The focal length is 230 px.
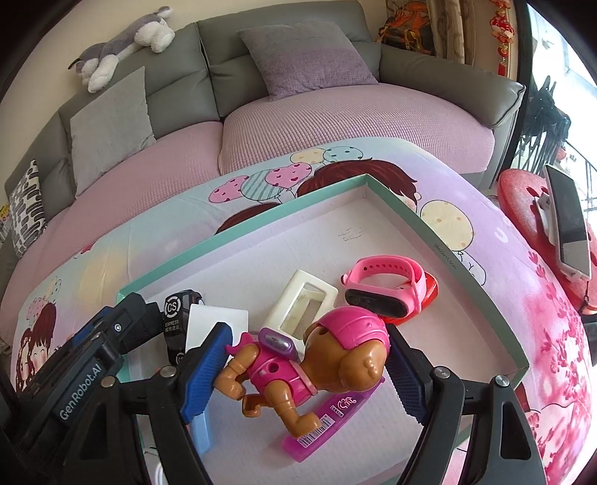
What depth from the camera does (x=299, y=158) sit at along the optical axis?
31.9cm

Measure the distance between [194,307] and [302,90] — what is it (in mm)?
741

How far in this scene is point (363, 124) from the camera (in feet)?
1.33

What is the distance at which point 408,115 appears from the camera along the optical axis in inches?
16.59

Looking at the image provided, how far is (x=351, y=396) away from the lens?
12.5 cm

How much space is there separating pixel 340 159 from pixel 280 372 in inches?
11.27

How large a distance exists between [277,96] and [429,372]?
2.523ft

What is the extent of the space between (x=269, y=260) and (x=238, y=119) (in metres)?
0.58

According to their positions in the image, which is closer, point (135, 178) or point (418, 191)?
point (418, 191)

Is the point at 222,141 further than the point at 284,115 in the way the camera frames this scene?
Yes

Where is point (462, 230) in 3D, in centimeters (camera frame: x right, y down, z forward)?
(16.2, -3.4, 19.0)

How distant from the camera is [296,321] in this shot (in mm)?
146

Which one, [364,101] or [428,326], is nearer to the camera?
[428,326]

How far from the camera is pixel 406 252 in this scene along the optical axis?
7.54 inches

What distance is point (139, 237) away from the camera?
0.28 m

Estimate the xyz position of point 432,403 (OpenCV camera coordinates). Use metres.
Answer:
(0.045, 0.049, 0.060)

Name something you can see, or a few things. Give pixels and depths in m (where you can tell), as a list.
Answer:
- pink helmet (358, 324): 0.088 m
- box (399, 206): 0.193 m
- purple case (332, 418): 0.119 m
- red stool (516, 196)
- black tape measure (175, 321): 0.155 m
- pink watch (384, 284)

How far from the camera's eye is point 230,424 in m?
0.13
